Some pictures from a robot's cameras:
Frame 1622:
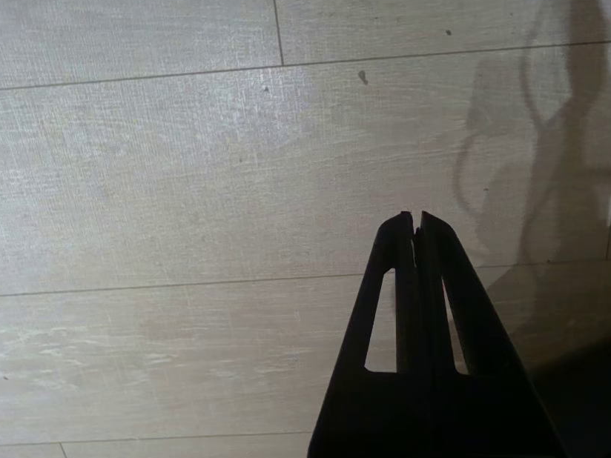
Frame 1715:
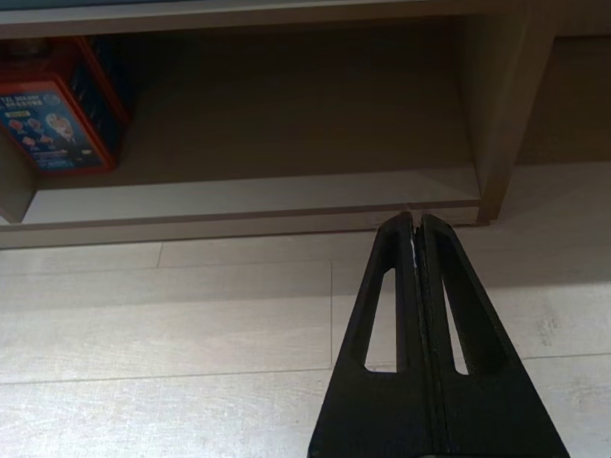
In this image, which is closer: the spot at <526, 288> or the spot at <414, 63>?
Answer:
the spot at <526, 288>
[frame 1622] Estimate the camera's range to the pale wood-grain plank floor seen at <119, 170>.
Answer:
46.4 centimeters
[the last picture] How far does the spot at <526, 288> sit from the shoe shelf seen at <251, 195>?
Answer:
48.5 centimeters
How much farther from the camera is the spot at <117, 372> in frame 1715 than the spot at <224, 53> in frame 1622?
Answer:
36.3 centimeters
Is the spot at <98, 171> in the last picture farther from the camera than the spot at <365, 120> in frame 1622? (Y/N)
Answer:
Y
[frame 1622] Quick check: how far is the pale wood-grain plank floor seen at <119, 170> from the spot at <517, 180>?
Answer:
35.8 centimeters
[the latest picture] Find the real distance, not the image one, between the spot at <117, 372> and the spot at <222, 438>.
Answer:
20.3 centimeters
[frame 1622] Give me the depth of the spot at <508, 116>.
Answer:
39.3 centimeters
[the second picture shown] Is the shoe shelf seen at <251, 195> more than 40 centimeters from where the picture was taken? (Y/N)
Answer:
Y
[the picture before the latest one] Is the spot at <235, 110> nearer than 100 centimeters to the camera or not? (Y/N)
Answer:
Y
